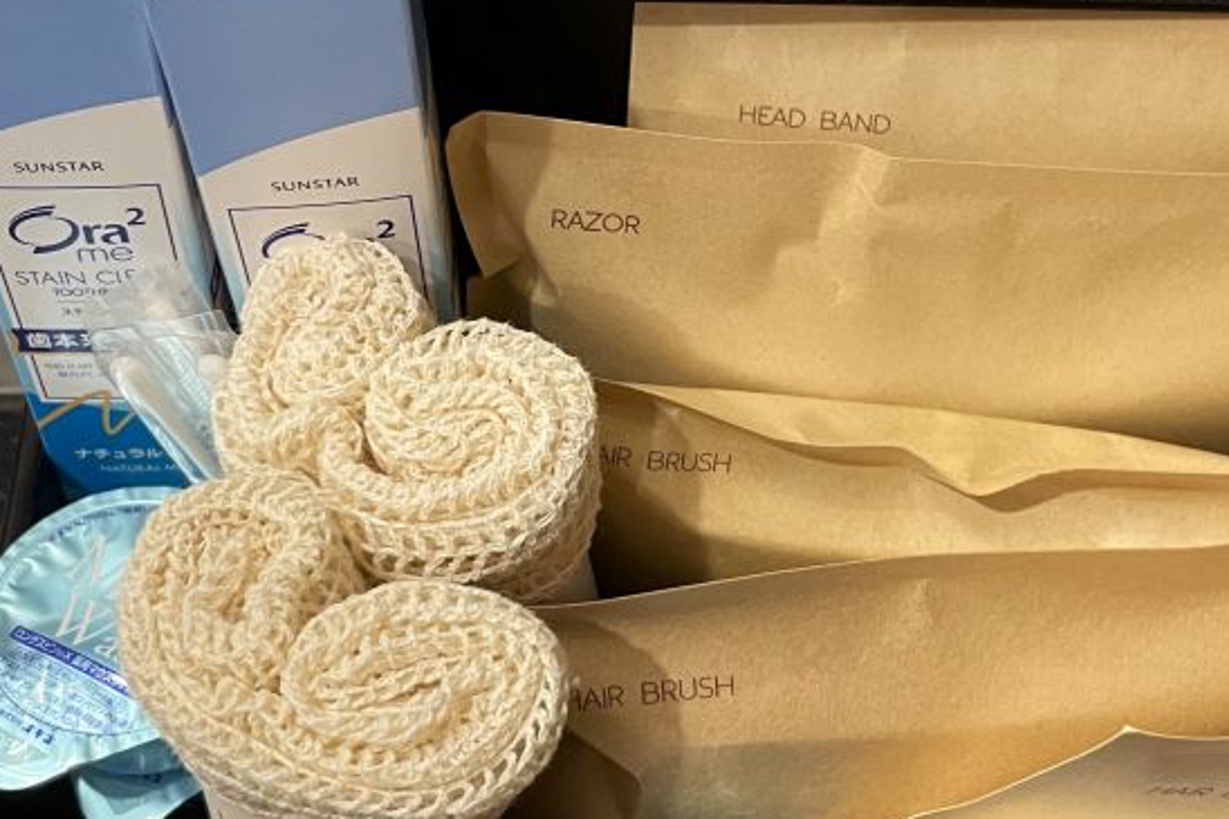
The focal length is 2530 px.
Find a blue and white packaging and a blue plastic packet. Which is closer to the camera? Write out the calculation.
Blue and white packaging: pixel (45, 111), depth ≈ 39.7 cm
Blue plastic packet: pixel (59, 651), depth ≈ 43.7 cm
Depths: 39.7 < 43.7
Closer: blue and white packaging
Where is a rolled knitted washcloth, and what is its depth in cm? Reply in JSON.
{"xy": [330, 687], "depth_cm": 36.5}
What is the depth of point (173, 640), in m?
0.368
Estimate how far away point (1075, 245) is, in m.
0.437
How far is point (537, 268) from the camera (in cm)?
44.8
